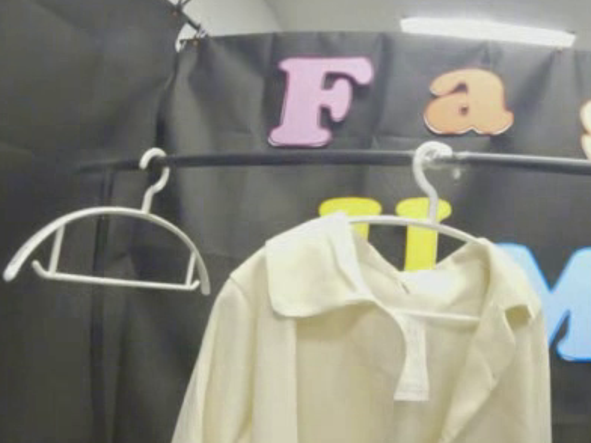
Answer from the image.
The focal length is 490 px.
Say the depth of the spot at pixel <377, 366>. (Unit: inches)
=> approximately 15.4 in
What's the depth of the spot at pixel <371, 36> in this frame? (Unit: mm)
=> approximately 1415 mm
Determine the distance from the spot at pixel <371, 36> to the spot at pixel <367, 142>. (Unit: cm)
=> approximately 43.5 cm
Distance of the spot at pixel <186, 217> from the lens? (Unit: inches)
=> approximately 51.3 in
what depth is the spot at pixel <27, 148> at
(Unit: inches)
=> approximately 39.0 in
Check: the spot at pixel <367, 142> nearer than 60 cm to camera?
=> nope
